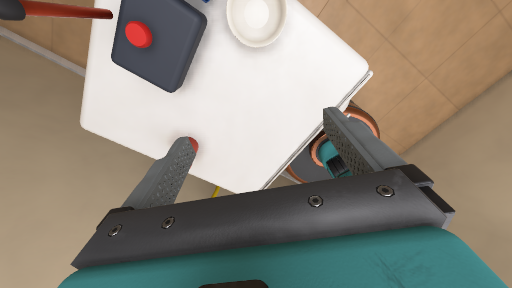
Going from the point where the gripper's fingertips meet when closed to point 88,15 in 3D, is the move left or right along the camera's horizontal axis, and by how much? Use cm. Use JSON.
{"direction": "left", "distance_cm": 26.5}

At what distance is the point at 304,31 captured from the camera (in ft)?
1.36

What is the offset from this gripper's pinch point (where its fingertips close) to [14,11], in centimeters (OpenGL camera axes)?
(-26.0, 13.4, -4.5)

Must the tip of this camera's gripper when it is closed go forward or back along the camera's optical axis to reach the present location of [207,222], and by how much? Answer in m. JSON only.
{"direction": "back", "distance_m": 0.092}

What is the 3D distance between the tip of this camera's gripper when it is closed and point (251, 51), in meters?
0.35

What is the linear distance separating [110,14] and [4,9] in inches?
6.73

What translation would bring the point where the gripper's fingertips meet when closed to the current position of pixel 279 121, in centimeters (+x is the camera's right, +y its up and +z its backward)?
(7.0, 5.7, -38.3)

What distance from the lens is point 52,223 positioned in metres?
0.63

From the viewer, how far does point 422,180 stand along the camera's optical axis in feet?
0.22

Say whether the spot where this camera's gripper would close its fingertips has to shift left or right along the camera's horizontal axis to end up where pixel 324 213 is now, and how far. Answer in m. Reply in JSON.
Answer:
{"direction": "right", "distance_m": 0.021}

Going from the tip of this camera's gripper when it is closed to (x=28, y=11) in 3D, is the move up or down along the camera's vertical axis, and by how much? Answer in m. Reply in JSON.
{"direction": "up", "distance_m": 0.146}

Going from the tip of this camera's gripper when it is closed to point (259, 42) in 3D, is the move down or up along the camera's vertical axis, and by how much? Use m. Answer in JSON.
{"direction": "up", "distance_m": 0.213}

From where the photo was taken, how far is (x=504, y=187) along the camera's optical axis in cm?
106.2

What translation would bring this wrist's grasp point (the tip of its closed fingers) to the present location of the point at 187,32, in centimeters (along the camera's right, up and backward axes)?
(-13.2, 20.7, -20.2)

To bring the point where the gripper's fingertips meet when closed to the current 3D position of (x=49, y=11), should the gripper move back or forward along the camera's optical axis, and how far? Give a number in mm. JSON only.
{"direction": "forward", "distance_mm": 83}

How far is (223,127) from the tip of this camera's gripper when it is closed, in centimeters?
40.7

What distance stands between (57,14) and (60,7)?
12 mm

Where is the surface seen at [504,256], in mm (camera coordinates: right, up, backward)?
(1299, -588, -957)

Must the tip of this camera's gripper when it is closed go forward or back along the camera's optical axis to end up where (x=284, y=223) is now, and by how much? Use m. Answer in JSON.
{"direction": "back", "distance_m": 0.099}
